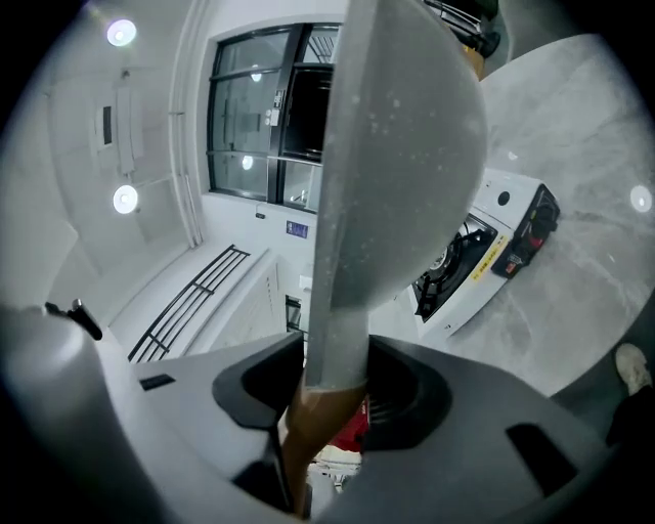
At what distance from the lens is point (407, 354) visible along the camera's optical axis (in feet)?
0.197

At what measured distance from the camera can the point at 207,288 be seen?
8.157 feet

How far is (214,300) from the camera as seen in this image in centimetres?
235.4

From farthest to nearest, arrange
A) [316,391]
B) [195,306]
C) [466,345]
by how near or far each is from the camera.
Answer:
[195,306]
[466,345]
[316,391]

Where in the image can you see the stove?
(480,256)

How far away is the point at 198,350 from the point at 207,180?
3445 millimetres

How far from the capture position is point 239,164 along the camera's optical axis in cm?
256.6

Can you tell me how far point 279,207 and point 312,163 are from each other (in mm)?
1043

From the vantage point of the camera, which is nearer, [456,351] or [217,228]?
[456,351]

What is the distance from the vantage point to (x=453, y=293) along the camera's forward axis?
0.749 feet

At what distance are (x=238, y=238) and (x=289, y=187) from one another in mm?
1649

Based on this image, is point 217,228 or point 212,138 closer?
point 212,138

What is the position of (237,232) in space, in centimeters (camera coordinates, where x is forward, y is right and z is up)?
(311.4, -208.5, 62.4)

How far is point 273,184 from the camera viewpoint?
261.0 centimetres

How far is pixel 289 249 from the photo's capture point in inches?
126.39

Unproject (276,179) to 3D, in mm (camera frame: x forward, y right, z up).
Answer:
(2549, -997, 1486)

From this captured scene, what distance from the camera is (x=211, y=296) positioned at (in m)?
2.390

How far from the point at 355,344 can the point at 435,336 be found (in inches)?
12.09
